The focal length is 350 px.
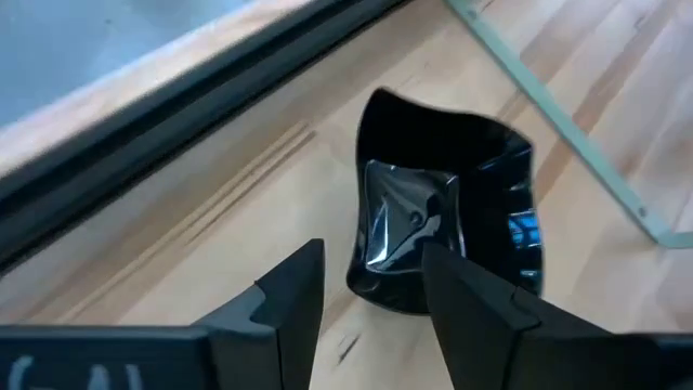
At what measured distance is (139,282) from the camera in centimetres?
13.1

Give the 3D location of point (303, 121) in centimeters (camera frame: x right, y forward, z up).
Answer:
(-2.2, 17.0, 3.7)

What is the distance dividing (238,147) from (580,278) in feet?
0.660

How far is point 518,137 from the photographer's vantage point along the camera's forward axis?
0.530 feet

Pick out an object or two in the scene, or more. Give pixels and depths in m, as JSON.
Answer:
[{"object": "glossy black square dish", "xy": [444, 234], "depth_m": 0.178}]

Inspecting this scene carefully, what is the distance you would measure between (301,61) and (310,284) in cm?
12.5

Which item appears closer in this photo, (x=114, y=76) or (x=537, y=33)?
(x=114, y=76)

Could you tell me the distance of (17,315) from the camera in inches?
4.60

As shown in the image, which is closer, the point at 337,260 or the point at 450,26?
the point at 337,260

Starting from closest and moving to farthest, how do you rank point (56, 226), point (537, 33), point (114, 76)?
1. point (56, 226)
2. point (114, 76)
3. point (537, 33)

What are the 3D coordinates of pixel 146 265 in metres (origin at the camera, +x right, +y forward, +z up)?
(-0.077, 0.133, -0.026)

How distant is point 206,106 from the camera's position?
145 mm

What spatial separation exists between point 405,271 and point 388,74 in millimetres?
107

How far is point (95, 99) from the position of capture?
0.447 ft

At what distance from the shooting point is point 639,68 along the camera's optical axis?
0.908 feet

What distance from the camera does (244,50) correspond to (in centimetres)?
15.6

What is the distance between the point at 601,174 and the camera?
8.99 inches

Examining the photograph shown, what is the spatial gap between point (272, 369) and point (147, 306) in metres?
0.101
